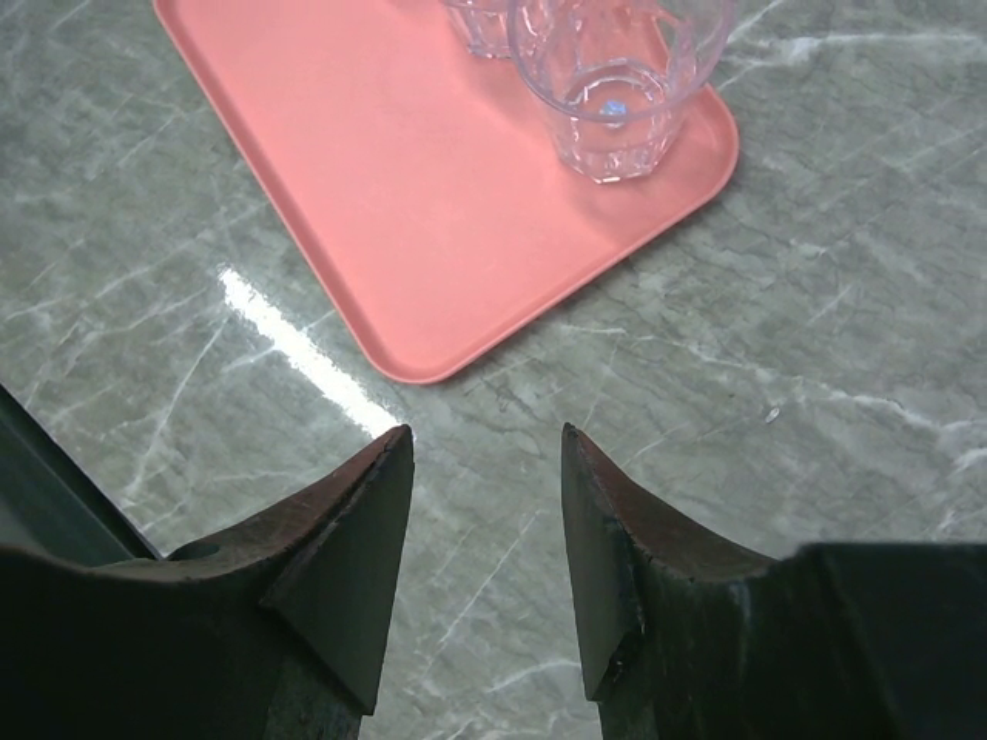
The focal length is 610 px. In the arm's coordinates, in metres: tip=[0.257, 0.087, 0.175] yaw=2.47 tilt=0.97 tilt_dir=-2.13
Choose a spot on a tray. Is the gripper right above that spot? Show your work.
Tray: at (398, 153)
Spot straight below the gripper: (550, 429)
Offset right in the picture ≈ -0.082 m
Offset up in the picture ≈ 0.150 m
Picture right, in the arm's axes = (cos(yaw), sin(yaw)) = (cos(2.47), sin(2.47)) = (-0.783, 0.622)
Picture up, in the arm's axes = (-sin(yaw), cos(yaw)) = (-0.622, -0.783)
Move = offset right × picture right + offset up × picture up = -0.082 × (-0.783, 0.622) + 0.150 × (-0.622, -0.783) = (-0.029, -0.168) m
Target = tip + move = (0.257, 0.087) + (-0.029, -0.168) = (0.228, -0.081) m
Length of the move = √((-0.029)² + (-0.168)²) = 0.170 m
Lined up (within 0.02 m)? 0.170 ≥ 0.02, so no
